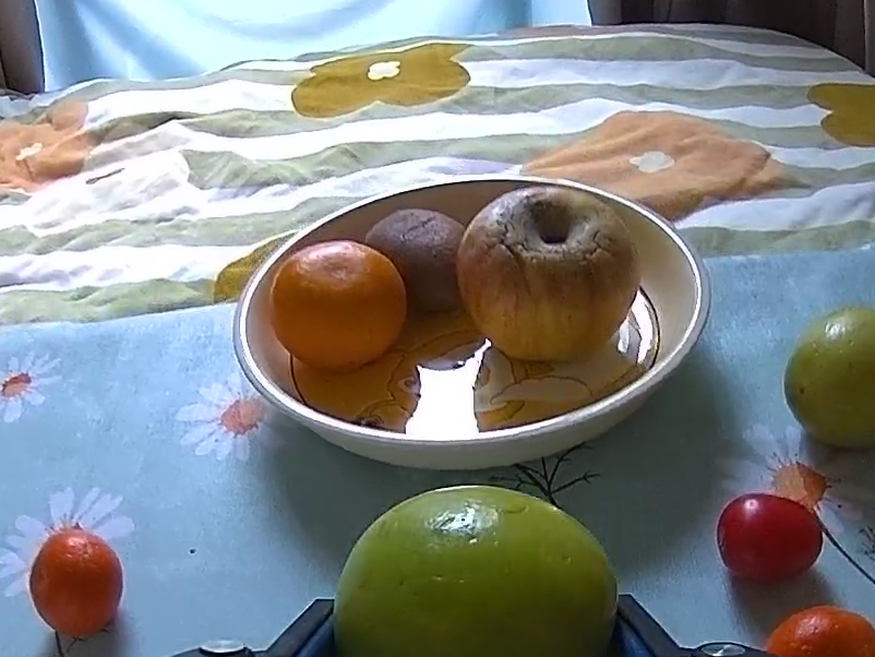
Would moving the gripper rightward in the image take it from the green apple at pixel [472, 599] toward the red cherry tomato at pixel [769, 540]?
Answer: yes
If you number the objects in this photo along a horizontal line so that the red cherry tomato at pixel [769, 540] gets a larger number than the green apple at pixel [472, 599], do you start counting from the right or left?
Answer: left
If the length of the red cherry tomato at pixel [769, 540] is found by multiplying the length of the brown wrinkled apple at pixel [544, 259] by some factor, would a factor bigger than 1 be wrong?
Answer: yes
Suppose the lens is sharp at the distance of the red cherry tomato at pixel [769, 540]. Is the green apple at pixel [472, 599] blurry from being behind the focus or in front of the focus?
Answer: in front of the focus
